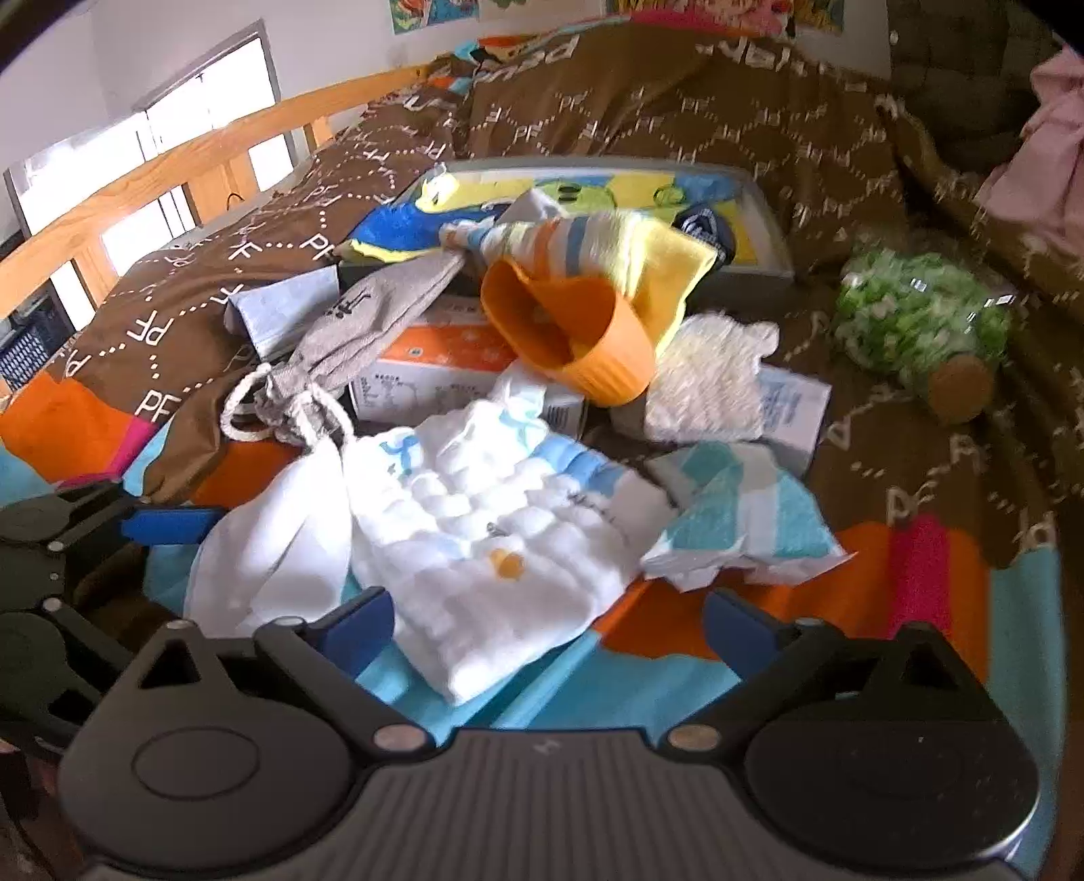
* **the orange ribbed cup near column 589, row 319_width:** 5 cm
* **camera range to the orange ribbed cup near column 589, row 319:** 22 cm
